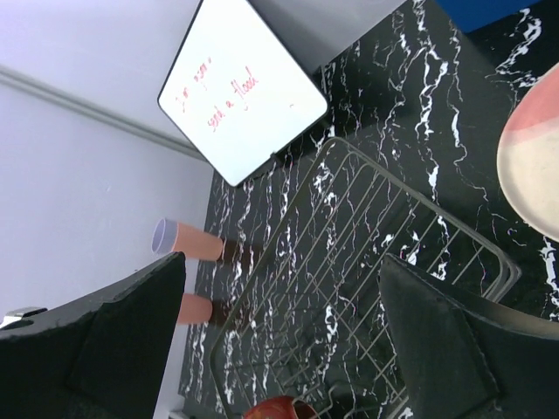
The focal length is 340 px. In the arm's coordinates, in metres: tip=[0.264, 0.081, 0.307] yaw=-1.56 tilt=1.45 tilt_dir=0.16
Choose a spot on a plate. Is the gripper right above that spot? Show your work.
Plate: pixel (528, 144)
Where the gripper would land: (542, 330)
Gap right in the image ≈ 0.053 m (measured parallel to the ground, though from here the point appears left of the landing spot)
Gap up in the image ≈ 0.170 m
Image right, in the arm's axes = (cos(yaw), sin(yaw)) = (cos(-1.56), sin(-1.56)) = (0.011, -1.000)
Image up, in the arm's axes = (-sin(yaw), cos(yaw)) = (1.000, 0.011)
Move = gap right × image right + gap up × image up = 0.053 × (0.011, -1.000) + 0.170 × (1.000, 0.011) = (0.171, -0.051) m
Target = tip + move = (0.264, 0.081) + (0.171, -0.051) = (0.435, 0.030) m
Distance to move = √(0.171² + (-0.051)²) = 0.178 m
Lined up (within 0.02 m)? 0.178 ≥ 0.02, so no
